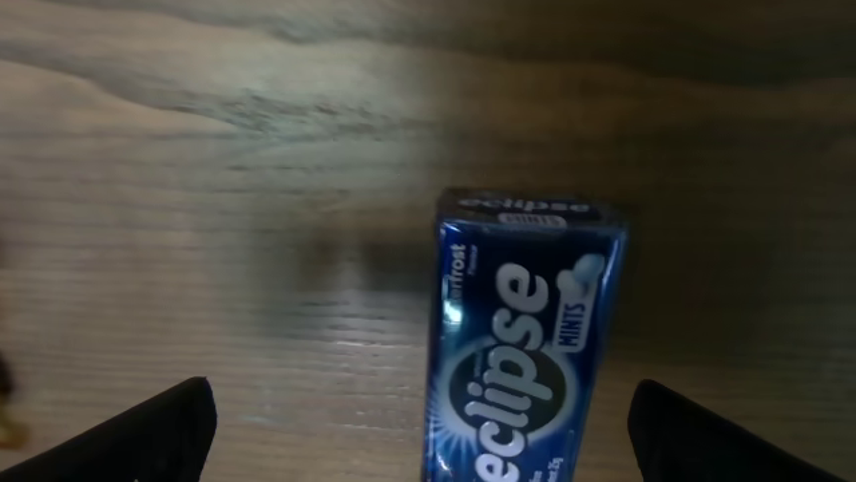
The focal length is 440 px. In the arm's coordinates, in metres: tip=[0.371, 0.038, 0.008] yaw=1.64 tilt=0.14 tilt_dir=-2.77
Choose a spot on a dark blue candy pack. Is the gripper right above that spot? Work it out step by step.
Dark blue candy pack: pixel (530, 255)
Spot straight below the gripper: (427, 379)
Offset right in the image ≈ 0.019 m
Offset up in the image ≈ 0.032 m
Image right, in the arm's axes = (cos(yaw), sin(yaw)) = (cos(1.64), sin(1.64)) = (-0.069, 0.998)
Image up, in the arm's axes = (-sin(yaw), cos(yaw)) = (-0.998, -0.069)
Move = offset right * image right + offset up * image up = 0.019 * (-0.069, 0.998) + 0.032 * (-0.998, -0.069) = (-0.033, 0.017) m
Target = tip + move = (0.371, 0.038) + (-0.033, 0.017) = (0.338, 0.055) m
Distance to move = sqrt((-0.033)^2 + 0.017^2) = 0.037 m
Lined up (within 0.02 m)? 0.037 >= 0.02, so no
